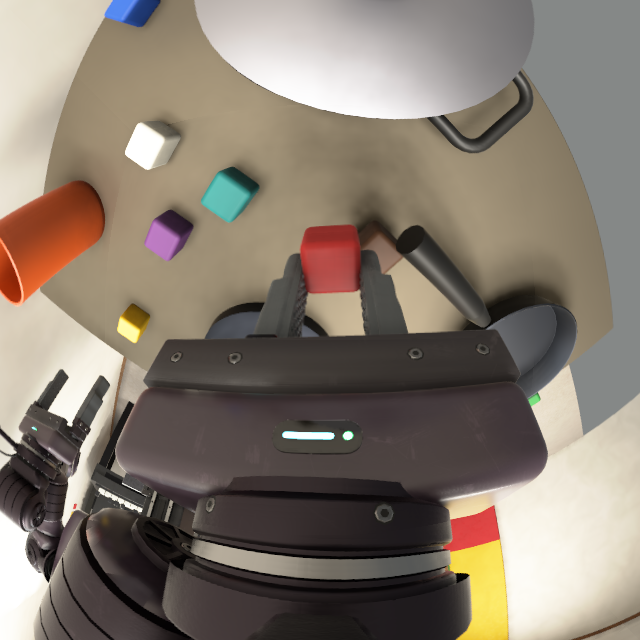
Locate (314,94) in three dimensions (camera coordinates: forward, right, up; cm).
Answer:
(10.4, -0.3, 11.2)

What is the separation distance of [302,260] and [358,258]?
28mm

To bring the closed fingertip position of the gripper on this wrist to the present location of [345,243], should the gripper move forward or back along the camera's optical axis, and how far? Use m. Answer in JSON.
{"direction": "back", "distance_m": 0.033}

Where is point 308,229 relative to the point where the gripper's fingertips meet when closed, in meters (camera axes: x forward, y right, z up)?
(-0.015, -0.014, 0.018)

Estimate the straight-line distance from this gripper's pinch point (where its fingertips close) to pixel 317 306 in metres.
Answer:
0.101

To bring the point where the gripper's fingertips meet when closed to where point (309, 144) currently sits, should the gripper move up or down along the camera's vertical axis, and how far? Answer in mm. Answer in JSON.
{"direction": "up", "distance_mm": 94}

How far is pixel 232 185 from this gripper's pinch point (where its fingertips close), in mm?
89

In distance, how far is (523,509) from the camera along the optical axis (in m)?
2.485

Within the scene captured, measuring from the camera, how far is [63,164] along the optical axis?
0.524 feet

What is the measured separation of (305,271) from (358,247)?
2.9 cm

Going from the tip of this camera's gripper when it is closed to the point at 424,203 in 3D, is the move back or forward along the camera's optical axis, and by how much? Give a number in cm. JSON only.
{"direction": "forward", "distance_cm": 3.0}

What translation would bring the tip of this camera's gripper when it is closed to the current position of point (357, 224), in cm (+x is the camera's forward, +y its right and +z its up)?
(4.6, 2.2, 4.3)

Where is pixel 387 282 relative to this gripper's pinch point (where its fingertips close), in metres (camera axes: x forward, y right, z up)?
(-0.039, 0.023, -0.015)

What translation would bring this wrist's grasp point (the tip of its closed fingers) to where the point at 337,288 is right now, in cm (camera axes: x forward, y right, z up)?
(-1.9, 0.1, -1.6)

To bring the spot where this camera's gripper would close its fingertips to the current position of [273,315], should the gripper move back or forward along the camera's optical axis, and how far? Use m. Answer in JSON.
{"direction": "back", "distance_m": 0.051}

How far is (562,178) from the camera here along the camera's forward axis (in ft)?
0.500

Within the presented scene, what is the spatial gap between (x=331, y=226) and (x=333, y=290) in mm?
36

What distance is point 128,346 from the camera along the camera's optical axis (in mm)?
319

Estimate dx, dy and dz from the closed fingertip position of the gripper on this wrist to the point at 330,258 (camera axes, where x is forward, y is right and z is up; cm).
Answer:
(-2.9, -0.3, -0.2)

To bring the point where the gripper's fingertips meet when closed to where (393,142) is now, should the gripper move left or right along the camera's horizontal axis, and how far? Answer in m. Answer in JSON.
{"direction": "right", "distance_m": 0.045}
